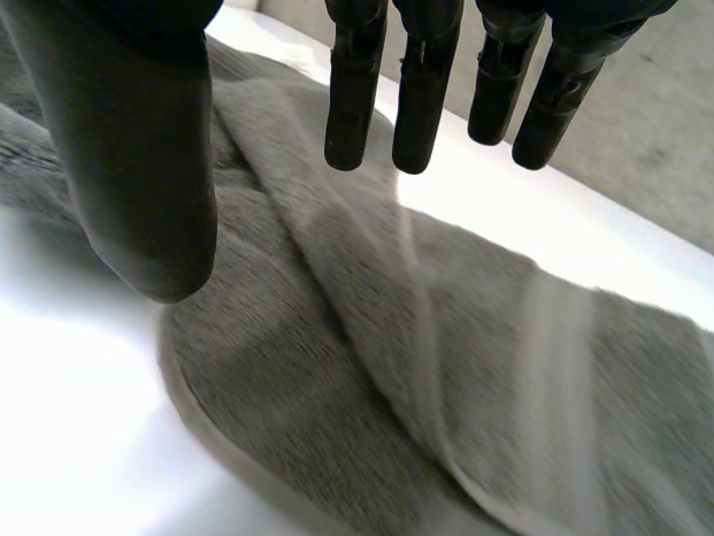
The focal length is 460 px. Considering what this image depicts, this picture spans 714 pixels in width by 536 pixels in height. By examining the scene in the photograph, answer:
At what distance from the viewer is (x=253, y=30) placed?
747 millimetres

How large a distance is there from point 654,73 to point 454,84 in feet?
0.894

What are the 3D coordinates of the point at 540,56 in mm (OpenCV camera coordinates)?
(260, -298, 632)

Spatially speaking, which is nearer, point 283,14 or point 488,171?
point 488,171

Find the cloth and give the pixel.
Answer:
(370, 370)

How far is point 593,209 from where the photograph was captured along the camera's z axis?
0.570 m

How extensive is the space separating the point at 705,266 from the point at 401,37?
557mm

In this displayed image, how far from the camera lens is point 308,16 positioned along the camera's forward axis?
856 mm

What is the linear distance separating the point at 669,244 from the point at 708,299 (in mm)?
106

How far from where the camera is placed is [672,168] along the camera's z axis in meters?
0.572

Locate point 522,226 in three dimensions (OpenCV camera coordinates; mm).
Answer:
(172, -44, 471)

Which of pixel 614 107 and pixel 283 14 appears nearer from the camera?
pixel 614 107

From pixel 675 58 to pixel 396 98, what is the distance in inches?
14.18

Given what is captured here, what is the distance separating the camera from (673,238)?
572mm

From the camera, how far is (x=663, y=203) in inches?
23.10

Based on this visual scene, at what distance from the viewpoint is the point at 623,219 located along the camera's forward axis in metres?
0.577

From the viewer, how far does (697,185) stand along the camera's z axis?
0.561 meters

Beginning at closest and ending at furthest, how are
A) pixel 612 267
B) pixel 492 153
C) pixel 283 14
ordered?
pixel 612 267
pixel 492 153
pixel 283 14
